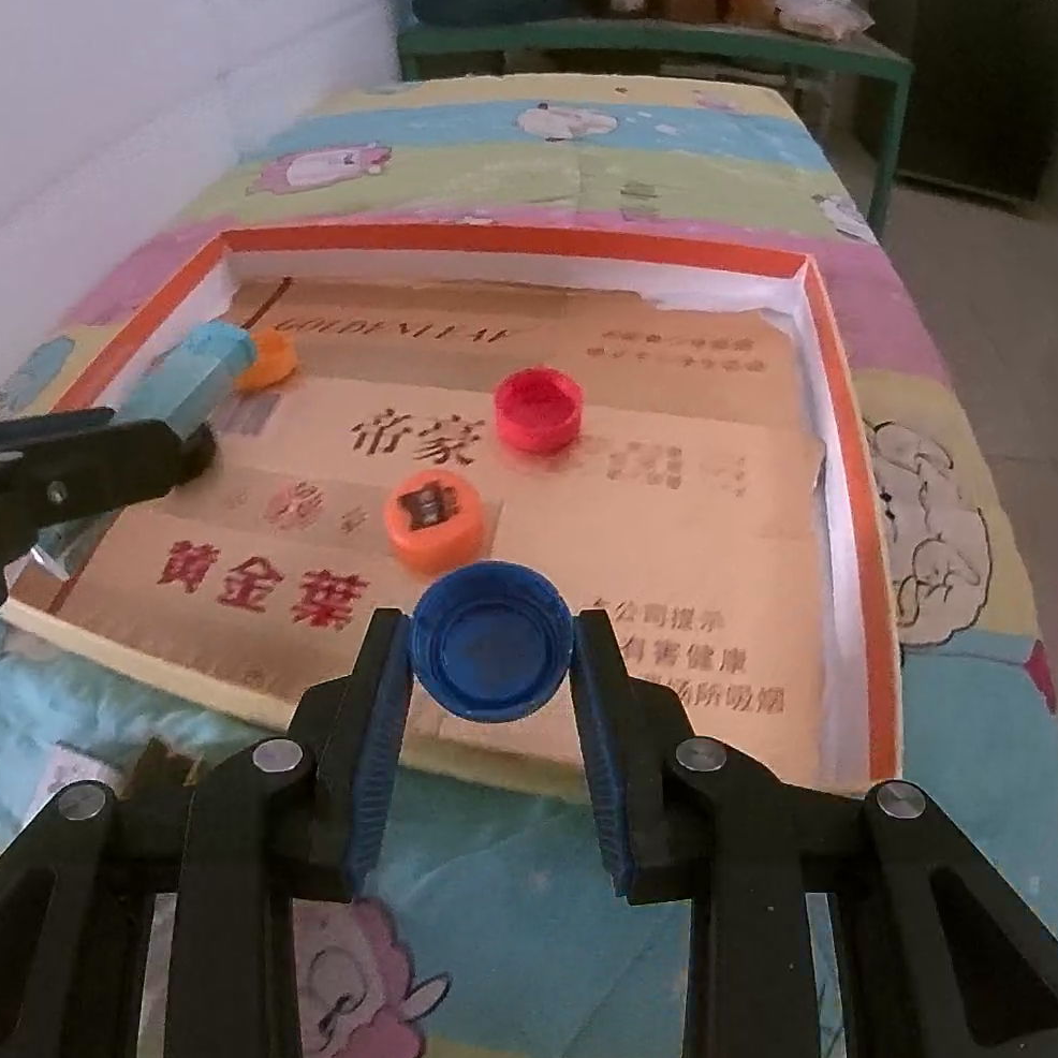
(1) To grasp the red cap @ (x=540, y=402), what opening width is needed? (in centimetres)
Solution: 3.0 centimetres
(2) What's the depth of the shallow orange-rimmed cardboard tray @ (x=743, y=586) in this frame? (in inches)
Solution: 7.3 inches
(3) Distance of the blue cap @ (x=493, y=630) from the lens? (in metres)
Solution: 0.123 metres
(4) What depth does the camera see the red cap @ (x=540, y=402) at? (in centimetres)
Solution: 22.8 centimetres
